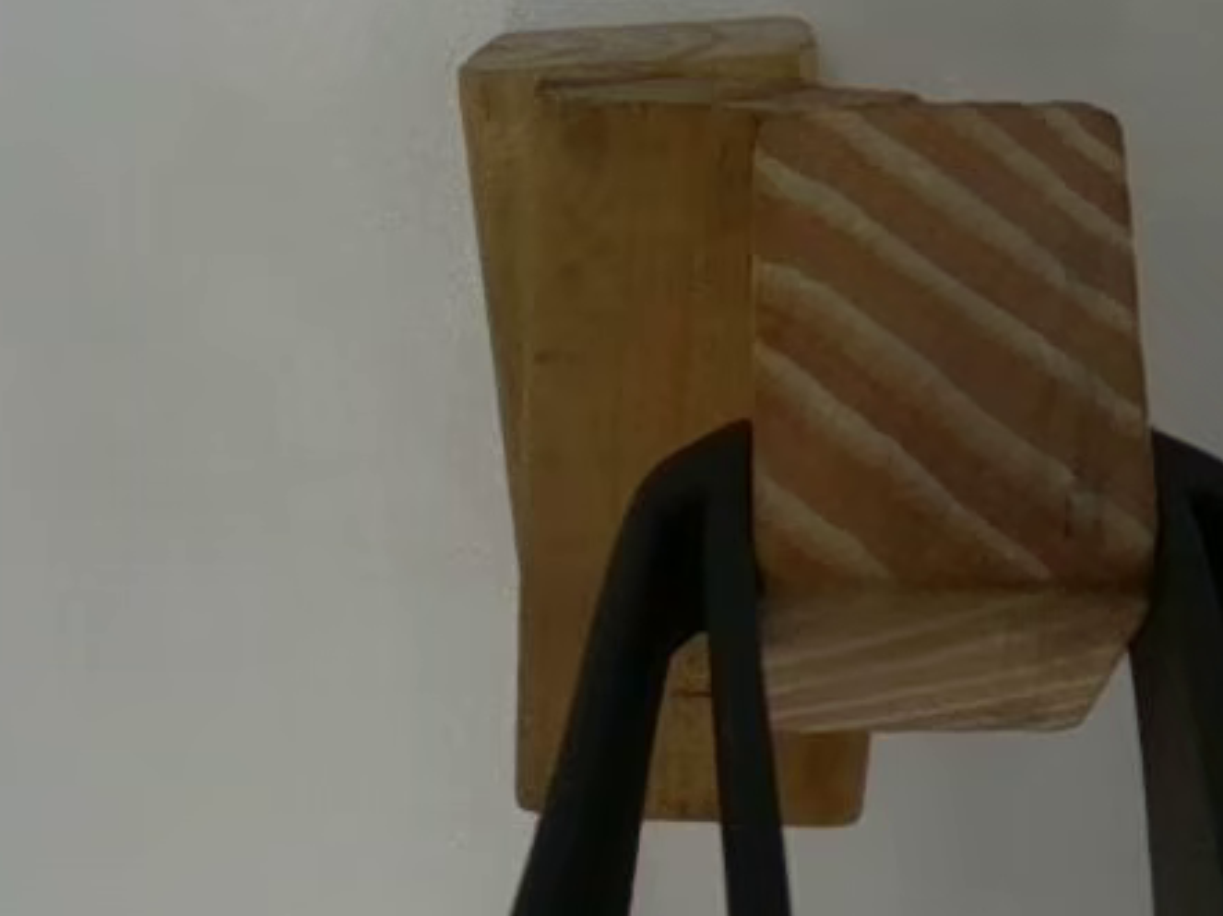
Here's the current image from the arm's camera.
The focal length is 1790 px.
Edge to edge, the wooden block at pixel (953,455) spans 1 in.
The distance between the lens and the wooden block at pixel (953,455) is 4 in.
